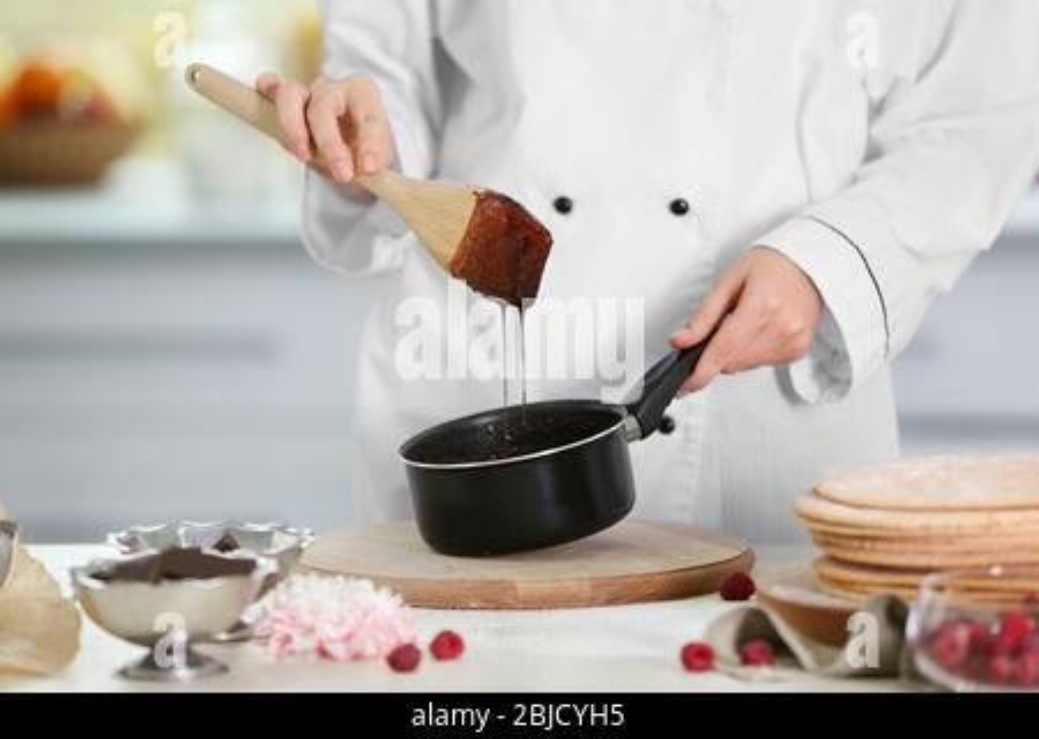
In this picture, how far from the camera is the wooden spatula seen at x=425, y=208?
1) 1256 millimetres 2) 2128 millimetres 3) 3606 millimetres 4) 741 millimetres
2)

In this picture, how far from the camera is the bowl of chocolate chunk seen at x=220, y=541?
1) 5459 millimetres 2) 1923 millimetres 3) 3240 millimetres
2)

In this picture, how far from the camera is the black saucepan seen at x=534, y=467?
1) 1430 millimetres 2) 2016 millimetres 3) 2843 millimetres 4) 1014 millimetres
2)

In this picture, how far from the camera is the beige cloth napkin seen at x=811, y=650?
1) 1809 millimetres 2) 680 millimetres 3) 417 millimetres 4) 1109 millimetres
1)

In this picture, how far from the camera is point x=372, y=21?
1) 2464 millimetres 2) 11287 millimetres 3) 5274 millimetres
1)

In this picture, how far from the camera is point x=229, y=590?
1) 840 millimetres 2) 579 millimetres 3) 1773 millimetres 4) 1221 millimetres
3)

